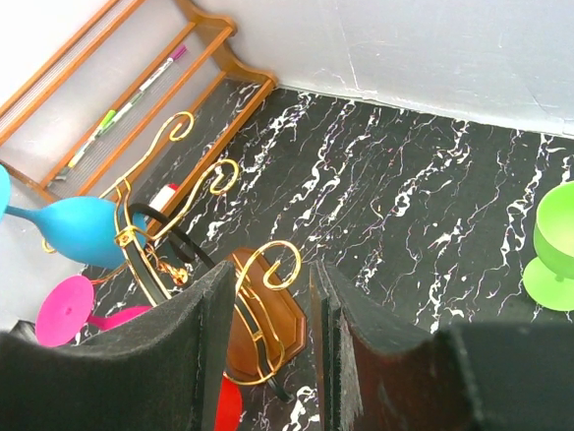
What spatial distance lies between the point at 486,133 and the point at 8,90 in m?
0.801

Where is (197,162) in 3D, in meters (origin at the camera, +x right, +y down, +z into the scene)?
(-0.194, -0.113, 0.839)

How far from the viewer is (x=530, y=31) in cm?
48.1

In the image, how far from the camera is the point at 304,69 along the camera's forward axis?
792 mm

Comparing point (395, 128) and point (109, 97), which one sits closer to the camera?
point (395, 128)

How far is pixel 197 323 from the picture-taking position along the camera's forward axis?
88 mm

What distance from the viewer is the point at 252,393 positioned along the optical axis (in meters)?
0.551

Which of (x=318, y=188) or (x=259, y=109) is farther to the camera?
(x=259, y=109)

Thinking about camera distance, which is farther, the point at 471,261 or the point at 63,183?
the point at 63,183

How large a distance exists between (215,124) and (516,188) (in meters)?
0.616

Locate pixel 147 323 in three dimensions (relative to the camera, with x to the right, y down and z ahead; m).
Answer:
(-0.030, 0.023, 0.084)

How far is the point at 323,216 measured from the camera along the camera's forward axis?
64.8 cm

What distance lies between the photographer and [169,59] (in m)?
0.801

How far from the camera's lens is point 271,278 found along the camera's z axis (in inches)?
24.31

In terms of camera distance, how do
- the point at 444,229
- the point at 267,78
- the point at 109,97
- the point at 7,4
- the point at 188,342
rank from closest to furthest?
the point at 188,342 → the point at 444,229 → the point at 7,4 → the point at 109,97 → the point at 267,78

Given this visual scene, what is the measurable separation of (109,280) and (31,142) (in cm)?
29.7

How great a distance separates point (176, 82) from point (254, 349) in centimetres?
57.6

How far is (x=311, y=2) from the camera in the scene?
2.107 ft

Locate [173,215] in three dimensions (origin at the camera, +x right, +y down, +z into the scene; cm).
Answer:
(-23.2, -0.1, 79.4)

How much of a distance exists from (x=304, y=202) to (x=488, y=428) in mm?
649

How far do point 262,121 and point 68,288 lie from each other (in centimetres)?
53.3

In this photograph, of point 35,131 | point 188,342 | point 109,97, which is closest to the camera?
point 188,342

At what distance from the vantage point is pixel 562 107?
536 millimetres
